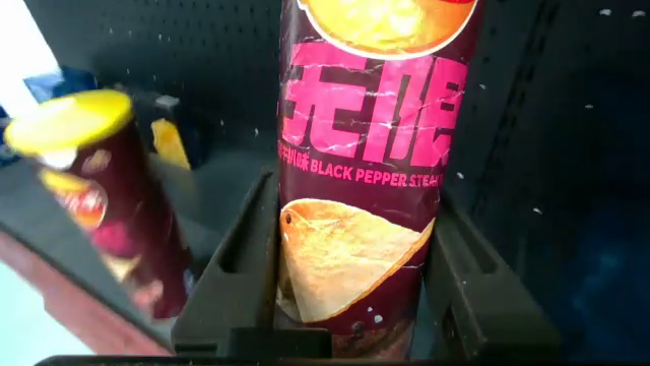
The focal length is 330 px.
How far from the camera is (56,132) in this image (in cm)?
17.8

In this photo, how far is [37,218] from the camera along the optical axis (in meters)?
0.468

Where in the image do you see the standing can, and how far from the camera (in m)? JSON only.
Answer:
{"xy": [98, 193], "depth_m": 0.192}

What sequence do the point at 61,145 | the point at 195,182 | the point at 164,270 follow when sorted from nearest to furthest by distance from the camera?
1. the point at 61,145
2. the point at 164,270
3. the point at 195,182

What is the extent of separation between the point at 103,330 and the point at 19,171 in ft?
1.325

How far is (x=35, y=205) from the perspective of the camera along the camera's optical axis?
0.490m

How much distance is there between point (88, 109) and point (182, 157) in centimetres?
31.4

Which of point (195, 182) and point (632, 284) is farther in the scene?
point (195, 182)

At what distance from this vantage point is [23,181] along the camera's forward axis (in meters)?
0.544

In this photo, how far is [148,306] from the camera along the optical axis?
0.871ft

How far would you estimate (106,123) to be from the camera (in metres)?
0.184

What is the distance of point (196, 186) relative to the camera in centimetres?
50.0

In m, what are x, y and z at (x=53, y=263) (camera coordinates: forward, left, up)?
(0.403, 0.330, -0.101)

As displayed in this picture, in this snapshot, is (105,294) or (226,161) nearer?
(105,294)

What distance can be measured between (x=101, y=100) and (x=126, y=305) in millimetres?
254

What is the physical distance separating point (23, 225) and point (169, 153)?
8.37 inches

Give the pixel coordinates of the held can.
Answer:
[371, 183]

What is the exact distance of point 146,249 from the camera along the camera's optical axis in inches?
9.08

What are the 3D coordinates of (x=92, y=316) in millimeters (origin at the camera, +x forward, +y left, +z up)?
(360, 252, -148)
